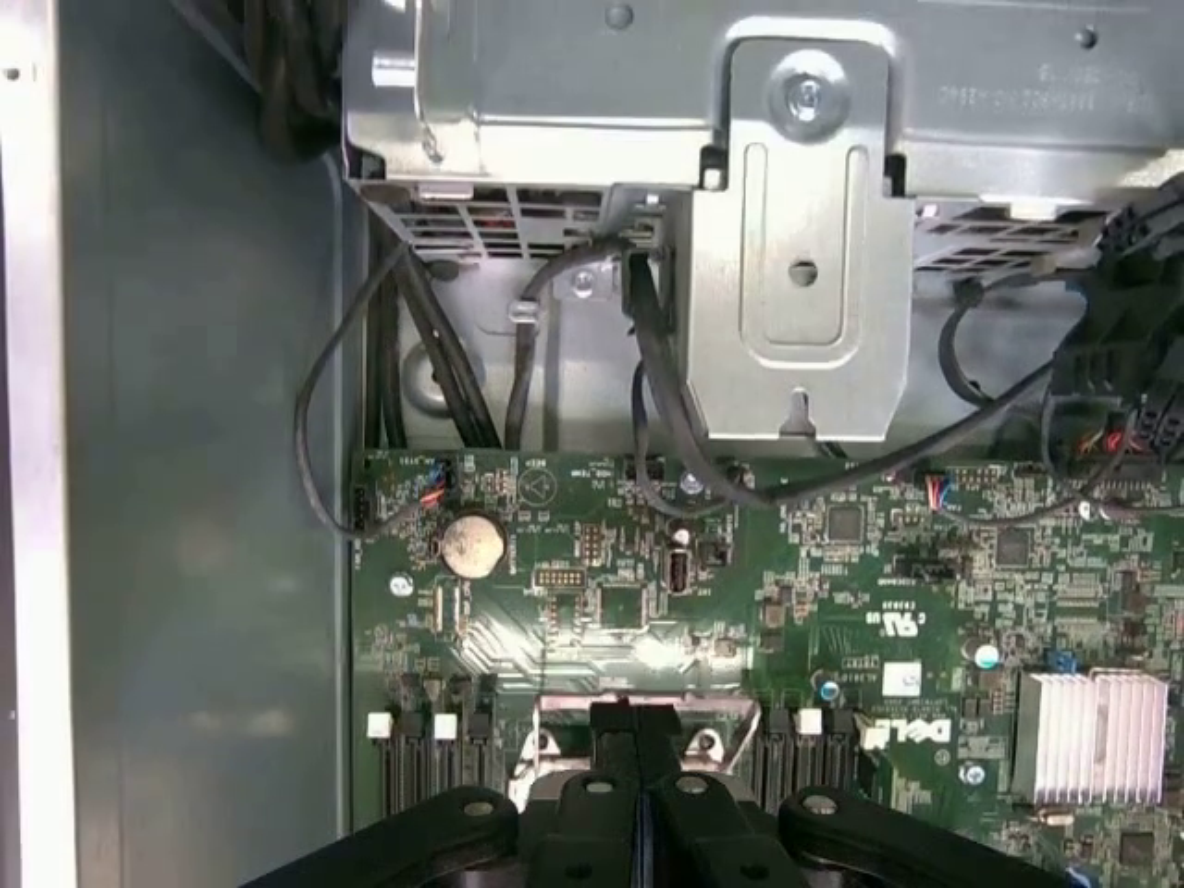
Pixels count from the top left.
Jaw opening for the metal bracket at (x=796, y=263), in centimetres? Roughly is fine.
Approx. 5 centimeters.
Say the depth of the motherboard. I need it in centimetres. Roughly is fine.
Approx. 25 centimeters.
How long does the metal bracket at (x=796, y=263) measure from end to end, in centimetres? Roughly is fine.
Approx. 8 centimeters.
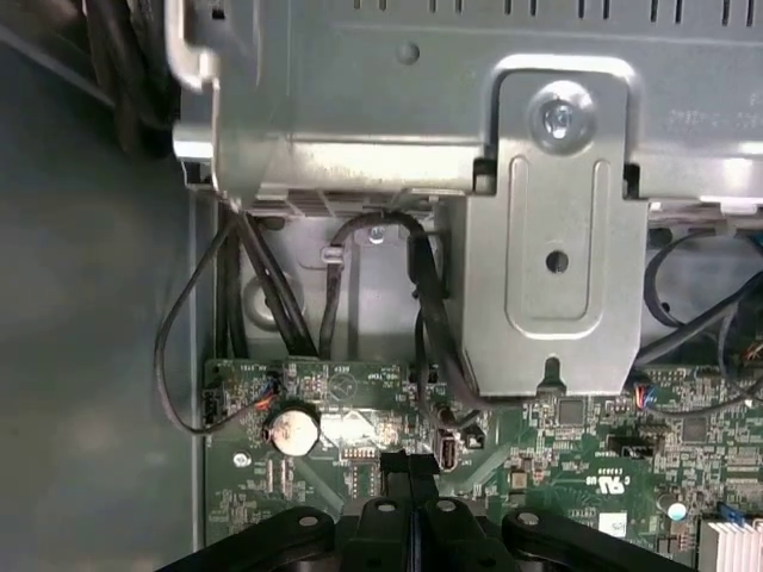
Say the depth of the metal bracket at (x=552, y=256). I need it in centimetres. Roughly is fine.
Approx. 12 centimeters.
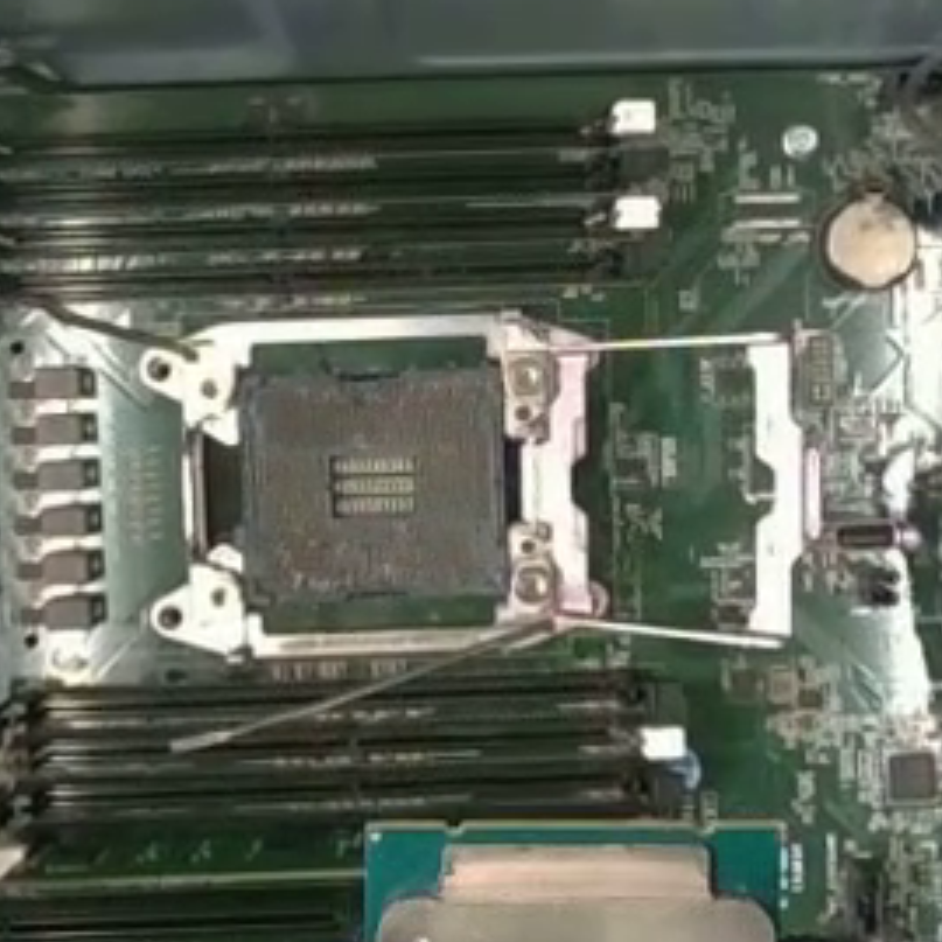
Say the depth of the motherboard. I need it in centimetres. Roughly is fine.
Approx. 32 centimeters.
